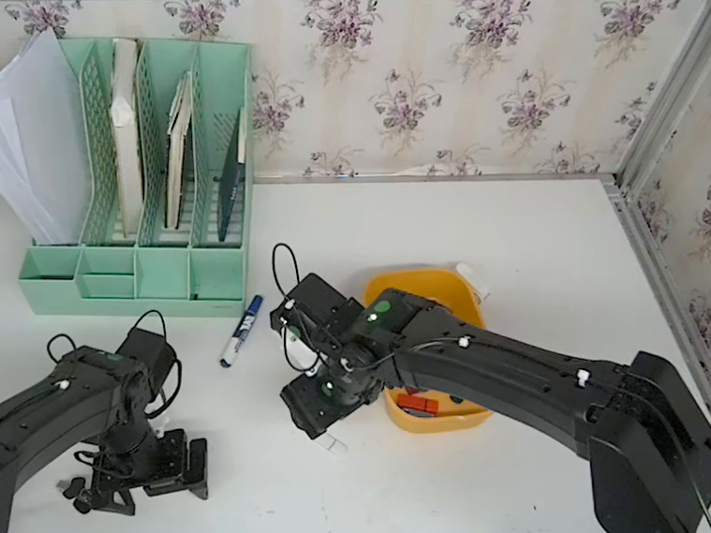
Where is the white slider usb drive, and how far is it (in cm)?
(274, 514), 85.9 cm
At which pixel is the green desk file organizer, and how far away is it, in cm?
(165, 232), 115.0 cm
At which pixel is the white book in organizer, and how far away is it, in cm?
(126, 105), 94.5 cm
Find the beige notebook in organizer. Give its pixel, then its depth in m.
(182, 109), 1.030 m
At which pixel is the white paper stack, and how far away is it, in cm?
(27, 129), 97.1 cm
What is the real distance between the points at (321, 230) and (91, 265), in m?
0.418
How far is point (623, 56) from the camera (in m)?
1.102
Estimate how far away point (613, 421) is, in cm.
47.1
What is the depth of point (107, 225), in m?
1.153
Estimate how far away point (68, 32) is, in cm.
104.8
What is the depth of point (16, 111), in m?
0.953
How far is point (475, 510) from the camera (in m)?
0.861
